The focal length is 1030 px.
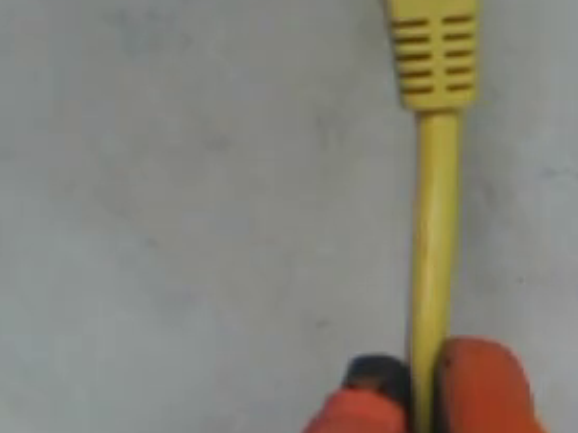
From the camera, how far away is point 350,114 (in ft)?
0.501

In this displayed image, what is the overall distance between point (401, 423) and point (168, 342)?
6.6 centimetres

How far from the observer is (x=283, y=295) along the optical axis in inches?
6.21

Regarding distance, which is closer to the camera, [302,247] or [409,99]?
[409,99]

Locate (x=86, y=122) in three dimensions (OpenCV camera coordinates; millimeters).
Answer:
(-28, -14, 151)

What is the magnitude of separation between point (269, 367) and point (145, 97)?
45 mm

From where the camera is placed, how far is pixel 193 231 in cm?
15.5

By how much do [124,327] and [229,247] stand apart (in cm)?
1.9

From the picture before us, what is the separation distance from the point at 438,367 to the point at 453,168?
0.076ft

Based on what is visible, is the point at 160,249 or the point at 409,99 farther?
the point at 160,249

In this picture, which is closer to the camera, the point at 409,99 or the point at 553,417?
the point at 409,99

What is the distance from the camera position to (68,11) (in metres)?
0.148

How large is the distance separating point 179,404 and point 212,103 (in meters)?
0.046

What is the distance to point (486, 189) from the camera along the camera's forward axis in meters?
0.156

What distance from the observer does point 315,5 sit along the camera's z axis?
0.491 ft

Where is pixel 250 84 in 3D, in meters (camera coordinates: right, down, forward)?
(-0.006, -0.019, 0.151)

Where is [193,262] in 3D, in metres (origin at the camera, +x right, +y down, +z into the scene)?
(-0.014, 0.007, 0.156)

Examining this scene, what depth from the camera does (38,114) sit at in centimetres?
15.1

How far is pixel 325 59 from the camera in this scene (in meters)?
0.151

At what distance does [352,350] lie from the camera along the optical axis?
0.160 m
